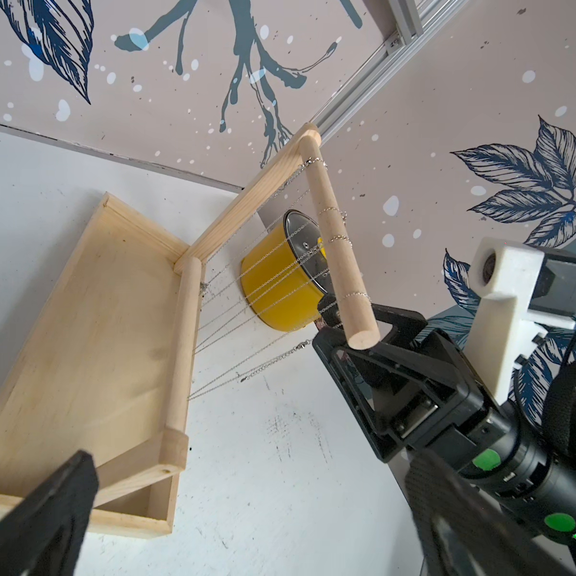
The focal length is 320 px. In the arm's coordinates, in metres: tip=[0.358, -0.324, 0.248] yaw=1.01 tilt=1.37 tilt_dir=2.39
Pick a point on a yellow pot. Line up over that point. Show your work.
Yellow pot: at (286, 277)
Spot straight below the gripper: (12, 570)
Gap right in the picture ≈ 0.186 m
Gap up in the picture ≈ 0.321 m
Picture right, in the arm's axes = (cos(yaw), sin(yaw)) = (cos(1.01), sin(1.01)) = (0.532, 0.847)
Picture up, in the arm's axes = (-sin(yaw), cos(yaw)) = (-0.847, 0.532)
Move = gap right × picture right + gap up × picture up = 0.186 × (0.532, 0.847) + 0.321 × (-0.847, 0.532) = (-0.173, 0.328) m
New position = tip + move = (0.358, -0.324) + (-0.173, 0.328) = (0.185, 0.004) m
Length of the move = √((-0.173)² + 0.328²) = 0.371 m
Lined up already (within 0.02 m)? 0.371 ≥ 0.02, so no
